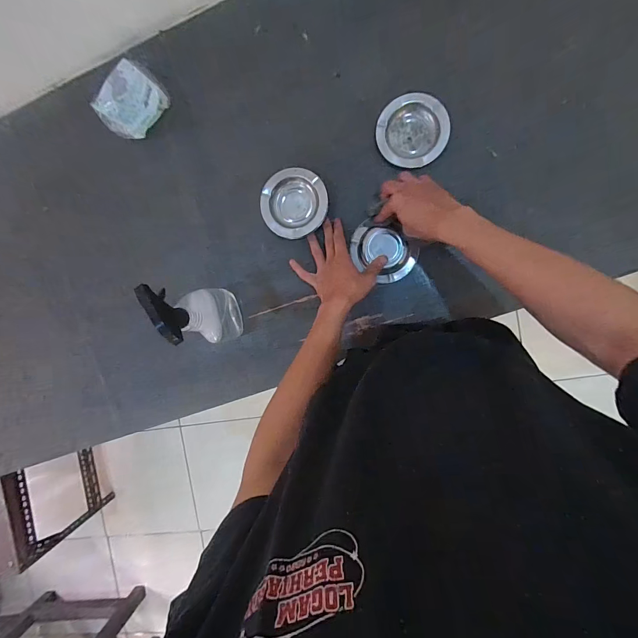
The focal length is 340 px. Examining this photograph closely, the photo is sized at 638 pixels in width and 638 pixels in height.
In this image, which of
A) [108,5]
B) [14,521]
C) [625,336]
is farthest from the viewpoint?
[14,521]

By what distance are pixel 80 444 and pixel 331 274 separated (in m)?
0.645

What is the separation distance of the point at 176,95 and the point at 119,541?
1.857 m

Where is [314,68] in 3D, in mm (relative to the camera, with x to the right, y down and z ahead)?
(-9, -449, 602)

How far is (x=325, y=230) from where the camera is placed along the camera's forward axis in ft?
1.970

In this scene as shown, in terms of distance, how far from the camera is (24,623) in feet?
4.876

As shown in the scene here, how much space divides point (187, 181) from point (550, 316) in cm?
62.9

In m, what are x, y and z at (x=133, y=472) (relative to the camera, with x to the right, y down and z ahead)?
(-0.882, 0.729, 1.599)

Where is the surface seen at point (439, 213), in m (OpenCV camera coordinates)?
(0.169, -0.148, 0.472)

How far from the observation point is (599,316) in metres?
0.322

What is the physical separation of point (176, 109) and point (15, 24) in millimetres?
302

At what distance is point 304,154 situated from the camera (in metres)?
0.629

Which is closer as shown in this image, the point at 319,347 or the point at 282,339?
the point at 319,347

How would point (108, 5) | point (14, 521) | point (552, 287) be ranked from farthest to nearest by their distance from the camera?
point (14, 521) → point (108, 5) → point (552, 287)

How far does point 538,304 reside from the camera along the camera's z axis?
1.204ft

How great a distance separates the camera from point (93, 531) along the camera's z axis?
4.988 feet

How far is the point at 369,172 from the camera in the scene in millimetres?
587

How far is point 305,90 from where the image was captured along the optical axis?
615 mm

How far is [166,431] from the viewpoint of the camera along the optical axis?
1.705 m

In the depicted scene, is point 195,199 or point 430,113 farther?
point 195,199

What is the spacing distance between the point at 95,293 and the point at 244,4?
59.3 centimetres

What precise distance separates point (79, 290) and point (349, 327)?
550mm

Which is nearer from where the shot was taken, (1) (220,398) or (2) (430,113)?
(2) (430,113)
